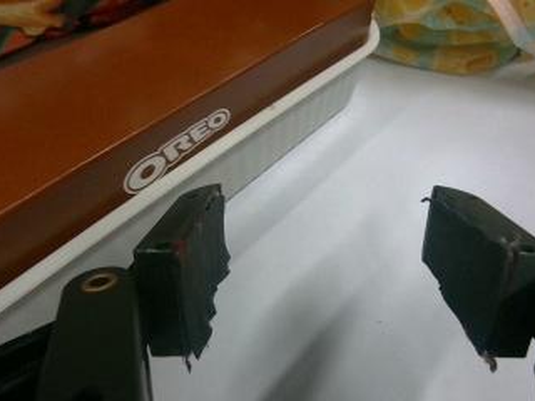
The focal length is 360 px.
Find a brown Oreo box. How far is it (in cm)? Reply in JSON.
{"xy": [82, 121], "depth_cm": 9.8}
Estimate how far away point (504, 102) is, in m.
0.211
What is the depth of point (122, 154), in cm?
9.8
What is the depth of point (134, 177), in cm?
10.5
